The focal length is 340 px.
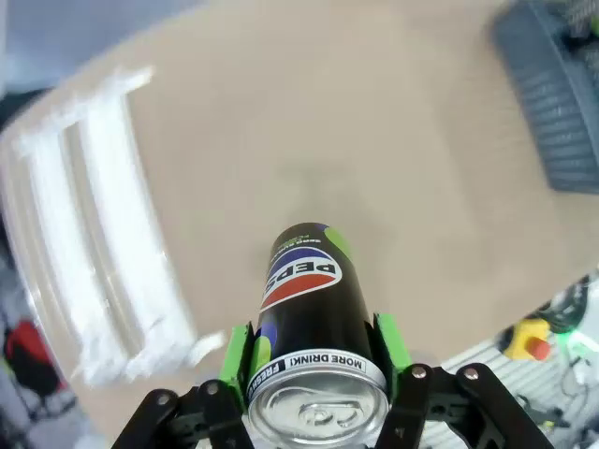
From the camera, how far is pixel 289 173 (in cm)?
40.3

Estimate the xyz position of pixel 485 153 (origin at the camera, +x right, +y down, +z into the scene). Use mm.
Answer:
(247, -101, 400)

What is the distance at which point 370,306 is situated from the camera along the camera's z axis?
0.415 m

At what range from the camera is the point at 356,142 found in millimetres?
400

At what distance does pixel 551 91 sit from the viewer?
0.307 metres

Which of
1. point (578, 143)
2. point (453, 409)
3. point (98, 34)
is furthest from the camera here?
point (98, 34)

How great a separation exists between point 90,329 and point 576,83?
0.848 metres

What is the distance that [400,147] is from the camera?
1.312 ft

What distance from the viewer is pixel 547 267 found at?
411 mm

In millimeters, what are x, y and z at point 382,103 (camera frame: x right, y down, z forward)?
(103, -158, 396)

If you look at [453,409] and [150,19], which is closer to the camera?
[453,409]

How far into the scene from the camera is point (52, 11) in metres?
1.045

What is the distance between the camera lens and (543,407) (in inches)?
22.09

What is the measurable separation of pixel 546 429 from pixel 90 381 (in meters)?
0.977

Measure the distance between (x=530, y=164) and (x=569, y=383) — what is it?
0.570 metres

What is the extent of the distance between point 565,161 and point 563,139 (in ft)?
0.101

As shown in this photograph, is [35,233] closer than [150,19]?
Yes
